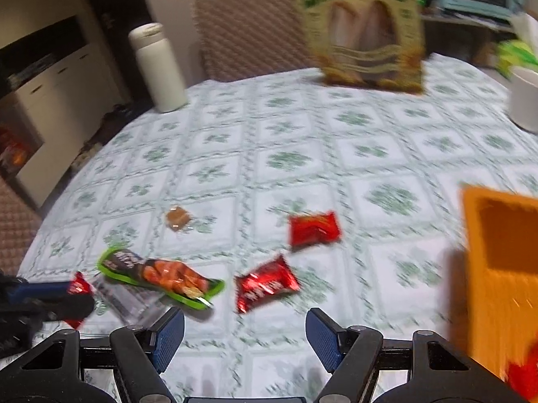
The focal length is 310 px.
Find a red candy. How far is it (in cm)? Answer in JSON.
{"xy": [273, 279], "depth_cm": 23.8}
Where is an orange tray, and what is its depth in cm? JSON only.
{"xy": [503, 312], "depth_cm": 17.2}
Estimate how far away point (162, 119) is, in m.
0.54
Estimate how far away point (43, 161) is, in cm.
185.1
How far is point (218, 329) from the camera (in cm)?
23.5
